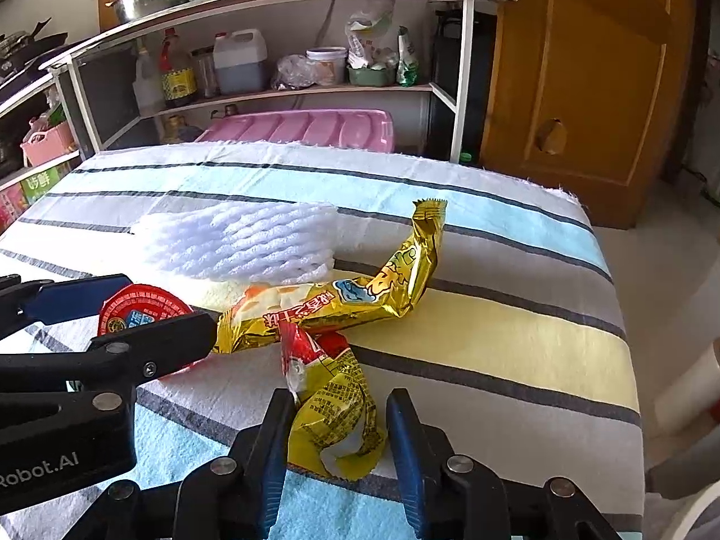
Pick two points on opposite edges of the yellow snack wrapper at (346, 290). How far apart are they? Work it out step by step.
Real span ~ 10.1 cm
Edge pixels: (226, 353), (440, 243)
Apparent span = sqrt((440 - 226)**2 + (353 - 243)**2) = 241 px
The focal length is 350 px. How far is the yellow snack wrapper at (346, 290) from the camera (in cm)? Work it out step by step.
Depth = focal length * real span / apparent span = 350 * 10.1 / 241 = 14.7 cm
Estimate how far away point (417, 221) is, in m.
0.143
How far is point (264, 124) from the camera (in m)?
0.850
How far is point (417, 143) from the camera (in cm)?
115.5
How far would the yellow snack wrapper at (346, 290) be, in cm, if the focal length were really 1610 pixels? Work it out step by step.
Depth = focal length * real span / apparent span = 1610 * 10.1 / 241 = 67.5 cm
